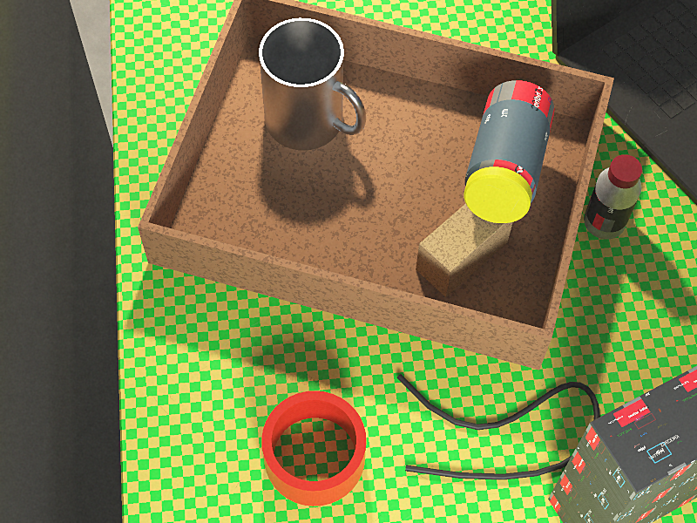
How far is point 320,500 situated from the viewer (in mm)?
1114

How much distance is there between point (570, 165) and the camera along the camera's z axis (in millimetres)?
1293

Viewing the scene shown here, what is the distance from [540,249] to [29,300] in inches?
20.22

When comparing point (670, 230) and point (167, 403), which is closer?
point (167, 403)

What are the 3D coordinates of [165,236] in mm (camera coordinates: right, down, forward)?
(-173, -23, 1173)

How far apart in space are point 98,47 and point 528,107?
1.44 meters

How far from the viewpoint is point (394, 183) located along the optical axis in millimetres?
1280

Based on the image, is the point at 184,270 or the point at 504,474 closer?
the point at 504,474

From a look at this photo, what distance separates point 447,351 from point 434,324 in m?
0.04

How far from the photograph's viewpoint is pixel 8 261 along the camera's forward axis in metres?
1.15

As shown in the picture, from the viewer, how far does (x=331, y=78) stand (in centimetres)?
120.3

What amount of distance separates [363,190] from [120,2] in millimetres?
364

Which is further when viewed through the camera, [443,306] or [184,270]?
[184,270]

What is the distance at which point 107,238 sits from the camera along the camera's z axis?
185.5 cm

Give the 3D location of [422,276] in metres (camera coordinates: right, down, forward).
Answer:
(0.074, 0.015, 1.232)

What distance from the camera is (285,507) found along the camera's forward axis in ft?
3.70

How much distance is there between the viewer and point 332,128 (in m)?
1.28

